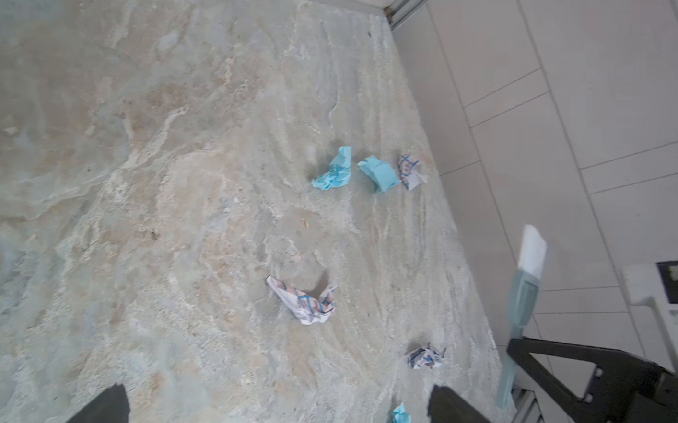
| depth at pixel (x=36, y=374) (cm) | 18.5 |
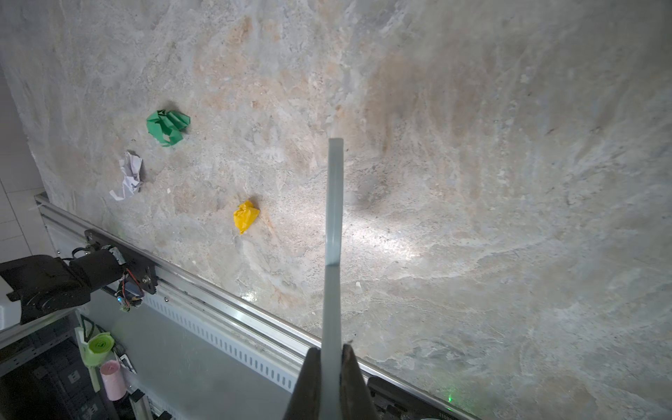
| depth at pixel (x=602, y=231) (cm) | 16.8 |
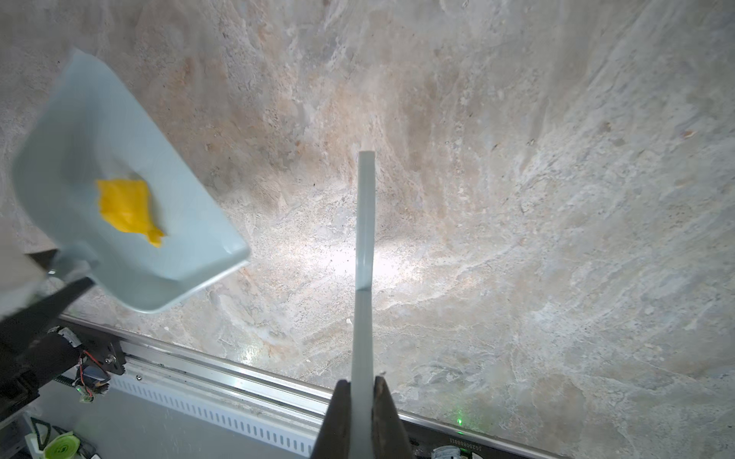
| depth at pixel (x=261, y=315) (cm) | 30.9 |
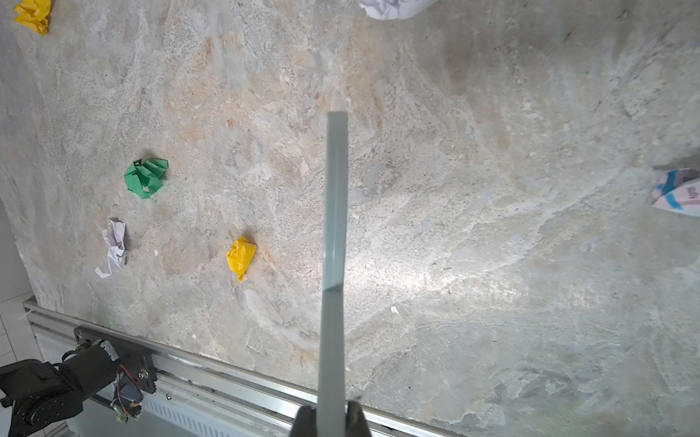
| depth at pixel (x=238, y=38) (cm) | 27.8 |
